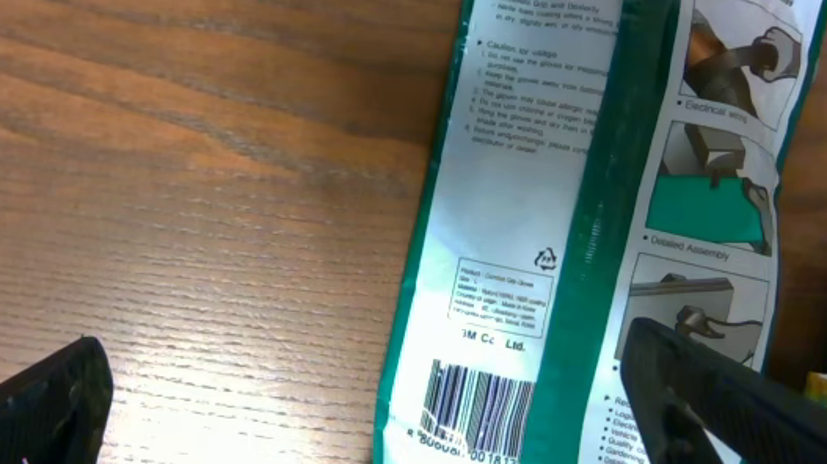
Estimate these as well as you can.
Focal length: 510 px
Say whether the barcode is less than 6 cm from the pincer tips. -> No.
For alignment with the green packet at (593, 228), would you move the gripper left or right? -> Right.
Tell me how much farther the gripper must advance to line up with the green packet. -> 8.5 cm.
